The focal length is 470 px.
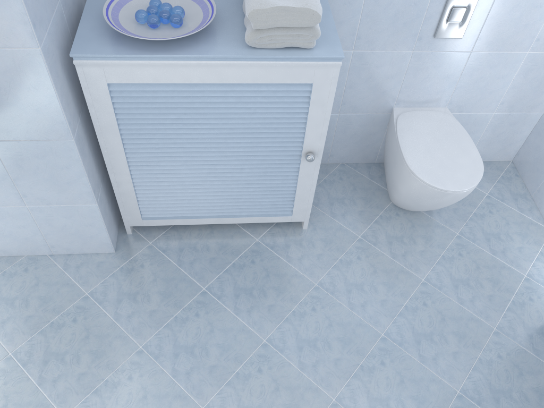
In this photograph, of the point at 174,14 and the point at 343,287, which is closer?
the point at 174,14

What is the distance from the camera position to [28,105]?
1392mm

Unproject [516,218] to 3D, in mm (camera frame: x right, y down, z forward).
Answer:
(1187, 68, 2292)

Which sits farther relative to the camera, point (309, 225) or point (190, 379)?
point (309, 225)

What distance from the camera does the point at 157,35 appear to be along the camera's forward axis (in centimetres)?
142

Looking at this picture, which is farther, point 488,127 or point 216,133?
point 488,127

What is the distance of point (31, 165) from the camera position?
158cm

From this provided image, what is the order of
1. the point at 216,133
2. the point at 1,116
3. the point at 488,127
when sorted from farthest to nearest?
the point at 488,127, the point at 216,133, the point at 1,116

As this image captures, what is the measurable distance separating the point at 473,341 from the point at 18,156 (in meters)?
1.81

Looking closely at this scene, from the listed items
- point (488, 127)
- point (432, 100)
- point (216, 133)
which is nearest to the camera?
point (216, 133)

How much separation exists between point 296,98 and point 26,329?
1.33 m

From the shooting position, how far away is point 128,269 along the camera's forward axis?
198cm

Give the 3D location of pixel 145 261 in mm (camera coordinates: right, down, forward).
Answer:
(-540, 244, 2015)

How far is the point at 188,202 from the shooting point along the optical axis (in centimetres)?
197

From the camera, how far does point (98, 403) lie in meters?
1.65

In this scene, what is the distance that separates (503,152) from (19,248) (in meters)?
2.37

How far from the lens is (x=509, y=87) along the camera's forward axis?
214cm

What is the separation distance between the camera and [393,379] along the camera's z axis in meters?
1.76

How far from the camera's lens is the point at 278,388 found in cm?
172

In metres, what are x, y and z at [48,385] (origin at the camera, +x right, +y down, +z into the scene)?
(-0.80, 0.65, 1.67)

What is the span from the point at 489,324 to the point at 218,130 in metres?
1.34

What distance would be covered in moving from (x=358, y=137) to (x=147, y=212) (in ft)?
3.51

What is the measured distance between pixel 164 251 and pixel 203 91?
813 mm
